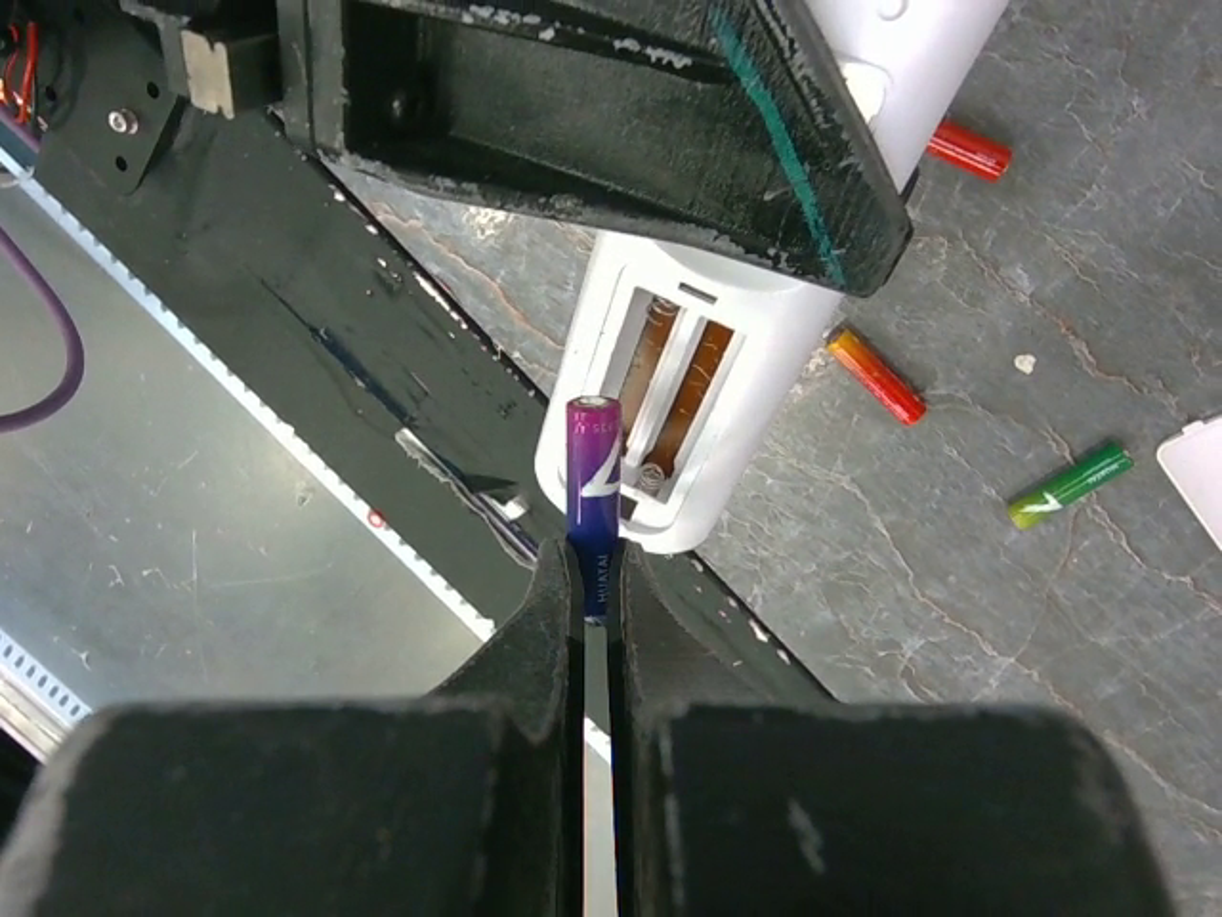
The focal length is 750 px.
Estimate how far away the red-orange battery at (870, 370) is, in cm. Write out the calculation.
Physical size ≈ 4.3 cm
Endpoints: (835, 335), (919, 419)
Apparent size = √((919 - 835)² + (419 - 335)²) = 119 px
Depth = focal length × physical size / apparent size = 750 × 4.3 / 119 = 27.1 cm
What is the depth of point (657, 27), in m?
0.10
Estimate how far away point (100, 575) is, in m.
0.48
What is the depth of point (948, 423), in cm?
27.6
